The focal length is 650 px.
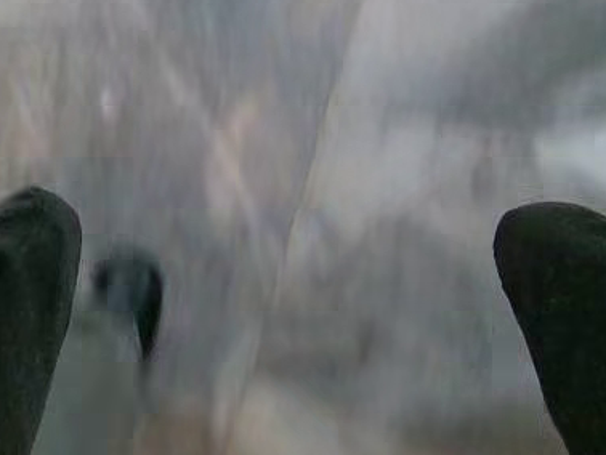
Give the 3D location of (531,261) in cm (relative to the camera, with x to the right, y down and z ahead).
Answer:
(3.3, 0.5, 9.8)

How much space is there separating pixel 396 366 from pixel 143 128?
341 mm

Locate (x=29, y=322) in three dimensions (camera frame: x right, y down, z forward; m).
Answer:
(-0.034, 0.012, 0.079)

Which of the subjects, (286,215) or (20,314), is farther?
(286,215)

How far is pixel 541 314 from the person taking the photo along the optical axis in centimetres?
9.6

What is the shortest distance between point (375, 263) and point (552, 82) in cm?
25.8

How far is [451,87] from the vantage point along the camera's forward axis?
2.172 ft

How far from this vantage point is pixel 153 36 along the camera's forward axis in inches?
24.29

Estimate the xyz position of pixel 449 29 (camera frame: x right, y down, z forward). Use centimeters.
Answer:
(14.7, -20.0, 66.1)

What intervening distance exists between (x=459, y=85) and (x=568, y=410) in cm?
60.9

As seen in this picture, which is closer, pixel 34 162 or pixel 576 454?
pixel 576 454

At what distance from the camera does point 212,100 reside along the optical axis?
0.627m

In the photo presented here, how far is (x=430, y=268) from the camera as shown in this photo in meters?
0.664

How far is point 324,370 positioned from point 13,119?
1.280ft

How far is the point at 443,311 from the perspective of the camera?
0.668 metres

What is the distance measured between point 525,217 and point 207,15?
1.889 feet

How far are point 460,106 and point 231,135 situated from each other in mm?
232

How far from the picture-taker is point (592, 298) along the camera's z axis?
0.082m

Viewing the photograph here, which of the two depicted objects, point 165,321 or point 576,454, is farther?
point 165,321

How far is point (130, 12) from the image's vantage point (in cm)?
61.3

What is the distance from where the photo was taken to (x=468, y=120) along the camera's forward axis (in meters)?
0.665
